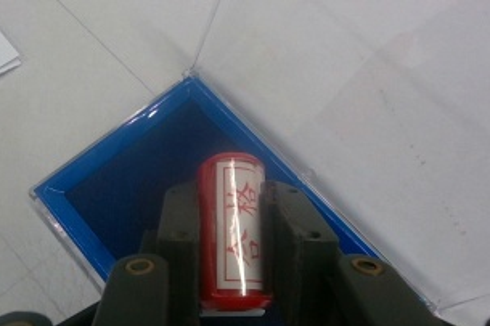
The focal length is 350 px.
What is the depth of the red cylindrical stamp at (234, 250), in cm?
9.6
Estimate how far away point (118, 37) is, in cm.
17.7
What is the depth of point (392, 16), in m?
0.188
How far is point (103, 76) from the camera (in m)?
0.170
